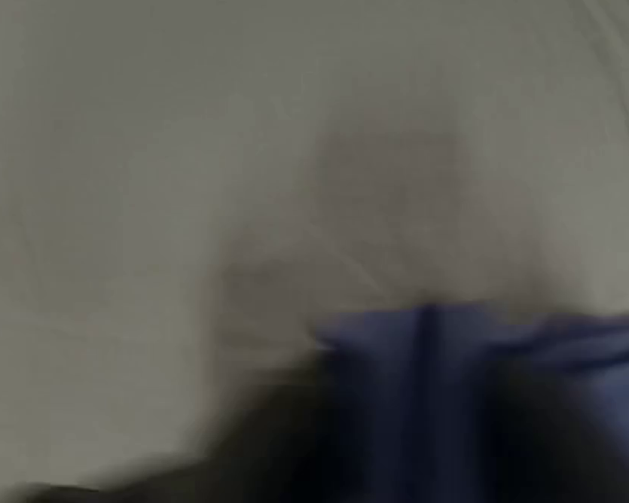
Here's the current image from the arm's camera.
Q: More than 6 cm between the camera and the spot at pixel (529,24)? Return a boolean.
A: true
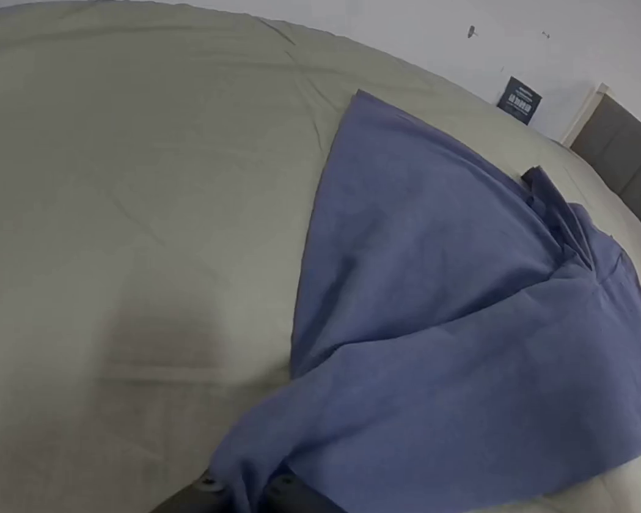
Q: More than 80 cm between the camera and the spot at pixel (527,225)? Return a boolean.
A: false
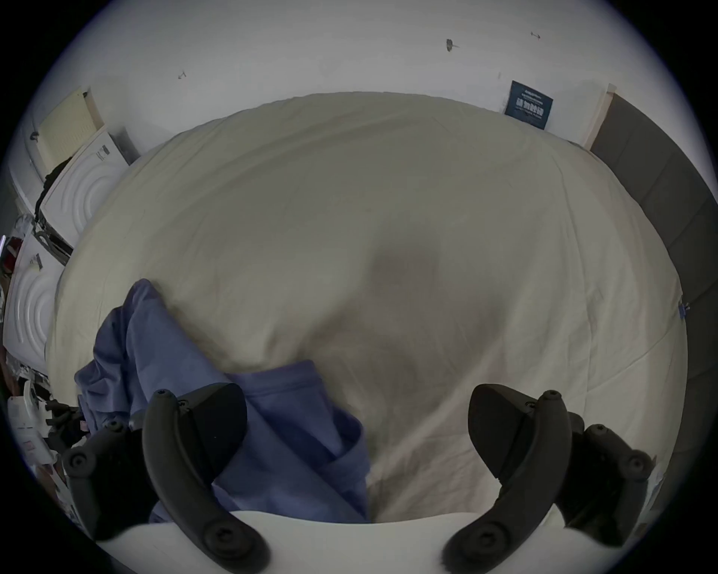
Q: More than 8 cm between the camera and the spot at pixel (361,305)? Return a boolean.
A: true
